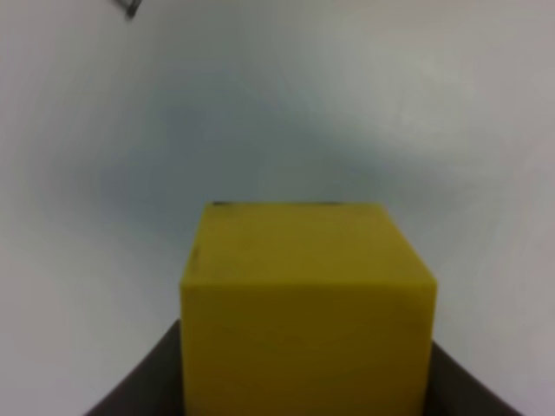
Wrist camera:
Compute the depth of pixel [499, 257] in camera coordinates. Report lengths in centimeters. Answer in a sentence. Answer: Pixel [499, 257] lies at roughly 20.4 cm from the camera.
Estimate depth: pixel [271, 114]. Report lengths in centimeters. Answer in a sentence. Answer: In camera coordinates, pixel [271, 114] has a depth of 19.5 cm.
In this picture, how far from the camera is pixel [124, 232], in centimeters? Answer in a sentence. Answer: The camera sees pixel [124, 232] at a depth of 21.2 cm.
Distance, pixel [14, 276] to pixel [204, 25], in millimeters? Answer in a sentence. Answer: Going straight from pixel [14, 276] to pixel [204, 25] covers 129 mm.
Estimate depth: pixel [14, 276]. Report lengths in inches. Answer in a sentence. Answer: Pixel [14, 276] sits 8.7 in from the camera.
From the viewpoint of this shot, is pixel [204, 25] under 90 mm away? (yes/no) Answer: No
